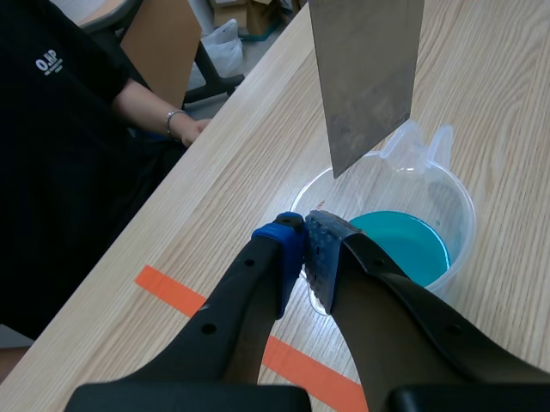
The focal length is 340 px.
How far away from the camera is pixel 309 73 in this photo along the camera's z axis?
1.379ft

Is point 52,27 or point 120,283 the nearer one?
point 120,283

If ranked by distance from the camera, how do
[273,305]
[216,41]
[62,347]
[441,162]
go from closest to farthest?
[273,305]
[441,162]
[62,347]
[216,41]

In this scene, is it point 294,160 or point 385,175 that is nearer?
point 385,175

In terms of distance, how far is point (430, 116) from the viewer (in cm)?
31.6

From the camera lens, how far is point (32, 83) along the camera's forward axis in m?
0.46

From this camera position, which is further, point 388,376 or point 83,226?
point 83,226

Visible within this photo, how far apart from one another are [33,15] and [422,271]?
630 mm

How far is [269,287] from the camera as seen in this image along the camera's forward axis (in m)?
0.09

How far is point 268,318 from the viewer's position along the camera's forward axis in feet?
0.32

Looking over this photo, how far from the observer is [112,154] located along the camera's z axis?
545 mm

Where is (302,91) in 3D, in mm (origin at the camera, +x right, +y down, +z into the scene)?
(31, -146, 404)

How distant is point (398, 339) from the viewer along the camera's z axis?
74 millimetres

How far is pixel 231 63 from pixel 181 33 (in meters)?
0.47

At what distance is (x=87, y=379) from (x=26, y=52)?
1.477ft

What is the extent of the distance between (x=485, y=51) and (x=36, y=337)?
727 millimetres

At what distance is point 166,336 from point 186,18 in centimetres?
127.5

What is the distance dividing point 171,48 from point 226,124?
872 millimetres

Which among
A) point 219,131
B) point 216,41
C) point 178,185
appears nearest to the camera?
point 178,185

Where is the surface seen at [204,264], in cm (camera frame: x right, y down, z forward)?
(-6.6, 4.7, 30.7)

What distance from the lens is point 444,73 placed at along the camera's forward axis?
34.2 cm

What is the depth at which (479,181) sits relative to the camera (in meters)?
0.26

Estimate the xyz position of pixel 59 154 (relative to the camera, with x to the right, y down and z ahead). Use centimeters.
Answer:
(-31.0, -8.3, 47.7)
